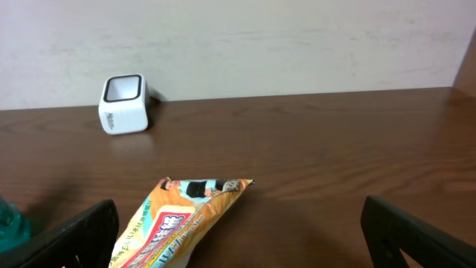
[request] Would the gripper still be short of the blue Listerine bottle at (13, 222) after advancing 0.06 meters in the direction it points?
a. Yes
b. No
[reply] a
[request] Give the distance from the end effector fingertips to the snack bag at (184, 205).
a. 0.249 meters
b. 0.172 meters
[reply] b
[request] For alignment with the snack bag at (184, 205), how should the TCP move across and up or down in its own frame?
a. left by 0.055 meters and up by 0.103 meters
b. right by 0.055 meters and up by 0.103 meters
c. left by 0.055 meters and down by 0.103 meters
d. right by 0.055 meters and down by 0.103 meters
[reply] c
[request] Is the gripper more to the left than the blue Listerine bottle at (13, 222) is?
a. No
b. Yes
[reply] a
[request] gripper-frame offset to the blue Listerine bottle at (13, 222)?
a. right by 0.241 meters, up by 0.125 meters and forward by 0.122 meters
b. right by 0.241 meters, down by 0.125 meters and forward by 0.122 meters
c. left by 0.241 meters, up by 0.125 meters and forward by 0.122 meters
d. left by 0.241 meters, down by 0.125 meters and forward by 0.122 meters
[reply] d
